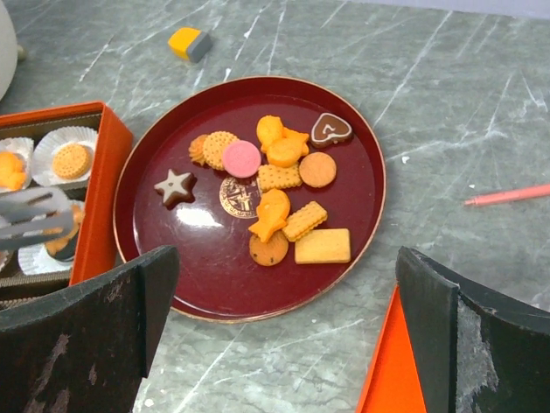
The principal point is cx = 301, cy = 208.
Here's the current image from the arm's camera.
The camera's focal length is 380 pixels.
Input: Relative to the camera, where is the pink round? Axes are x right, y up, z backward; units are centimetres.
Output: -6.9, 5.9, -43.6
